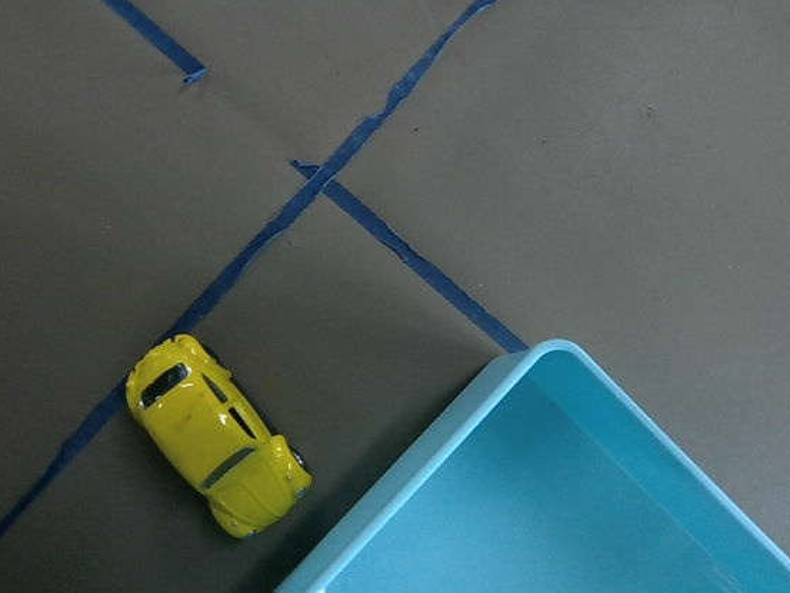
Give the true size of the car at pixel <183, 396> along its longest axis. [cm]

Roughly 10.5cm at its longest.

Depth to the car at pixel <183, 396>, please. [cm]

That's 31.5cm.

